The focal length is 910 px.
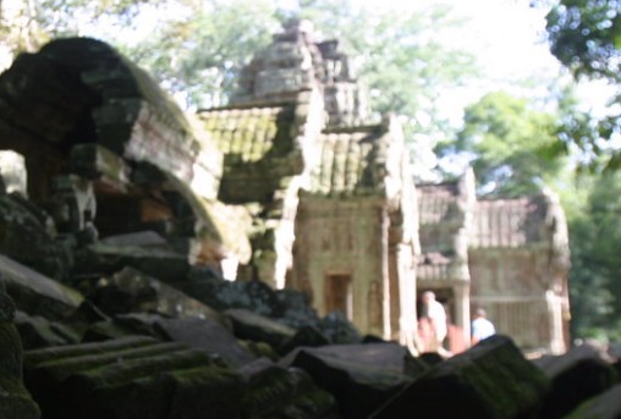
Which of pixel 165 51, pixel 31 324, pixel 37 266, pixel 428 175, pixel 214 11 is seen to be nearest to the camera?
pixel 31 324

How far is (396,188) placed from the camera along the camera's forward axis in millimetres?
13403

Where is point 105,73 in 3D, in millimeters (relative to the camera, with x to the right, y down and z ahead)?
(-1892, -1258, 8319)

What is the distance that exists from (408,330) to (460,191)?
8.66 m

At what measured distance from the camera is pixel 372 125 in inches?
546

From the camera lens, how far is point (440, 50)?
23.7 ft

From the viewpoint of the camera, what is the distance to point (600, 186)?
8567 mm

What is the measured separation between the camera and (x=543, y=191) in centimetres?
2179

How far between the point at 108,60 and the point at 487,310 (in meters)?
15.8

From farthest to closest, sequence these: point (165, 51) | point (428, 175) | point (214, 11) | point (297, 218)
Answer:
point (428, 175), point (297, 218), point (165, 51), point (214, 11)

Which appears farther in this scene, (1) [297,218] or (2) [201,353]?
(1) [297,218]

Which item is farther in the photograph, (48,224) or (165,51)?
(165,51)

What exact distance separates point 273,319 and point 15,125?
11.4 feet

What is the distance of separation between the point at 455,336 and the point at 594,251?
741 centimetres

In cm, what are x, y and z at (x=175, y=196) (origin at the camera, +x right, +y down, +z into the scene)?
(-127, -13, 850)

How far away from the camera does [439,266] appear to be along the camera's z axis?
20.6 m

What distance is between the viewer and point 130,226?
27.6 feet

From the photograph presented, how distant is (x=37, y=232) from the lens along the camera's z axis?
5.48 m

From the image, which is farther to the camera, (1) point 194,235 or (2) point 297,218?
(2) point 297,218

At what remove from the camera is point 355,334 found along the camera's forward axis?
700 cm

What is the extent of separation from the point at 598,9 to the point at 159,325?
3.69 m

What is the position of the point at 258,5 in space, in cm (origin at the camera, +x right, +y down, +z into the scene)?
(-49, -189, 855)

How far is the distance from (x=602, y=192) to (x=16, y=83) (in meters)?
5.47
